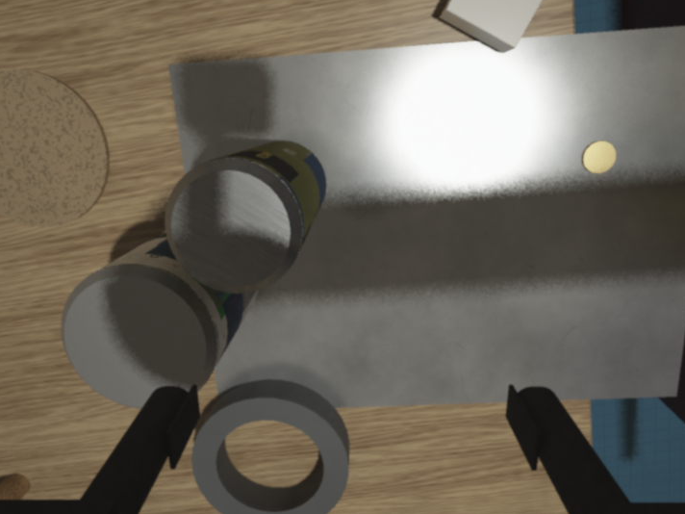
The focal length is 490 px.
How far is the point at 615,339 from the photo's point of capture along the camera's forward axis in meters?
0.333

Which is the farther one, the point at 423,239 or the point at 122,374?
the point at 423,239

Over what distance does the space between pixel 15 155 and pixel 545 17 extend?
33.2 centimetres

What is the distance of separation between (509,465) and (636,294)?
15.3cm

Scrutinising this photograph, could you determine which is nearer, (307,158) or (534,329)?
(307,158)

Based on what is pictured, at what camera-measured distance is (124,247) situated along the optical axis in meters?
0.330

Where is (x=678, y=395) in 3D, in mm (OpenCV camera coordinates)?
(571, 234, 835)

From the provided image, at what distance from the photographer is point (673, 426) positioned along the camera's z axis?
3.411 feet

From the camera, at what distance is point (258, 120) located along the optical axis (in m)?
0.303

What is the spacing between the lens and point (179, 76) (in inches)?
11.73

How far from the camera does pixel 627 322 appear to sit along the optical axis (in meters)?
0.330

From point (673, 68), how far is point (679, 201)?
3.13 inches

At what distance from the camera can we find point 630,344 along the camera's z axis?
334mm

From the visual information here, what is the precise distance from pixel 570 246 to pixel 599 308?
4.9 centimetres

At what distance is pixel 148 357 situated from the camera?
0.747 ft

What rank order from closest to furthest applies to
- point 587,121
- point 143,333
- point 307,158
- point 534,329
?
point 143,333
point 307,158
point 587,121
point 534,329

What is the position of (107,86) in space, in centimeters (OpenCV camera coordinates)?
(-14.4, -10.5, 30.2)

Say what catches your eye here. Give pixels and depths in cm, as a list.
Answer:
- can (245, 216): 18.3 cm
- coaster (47, 150): 31.0 cm
- block (493, 17): 26.1 cm
- coin (598, 157): 29.9 cm
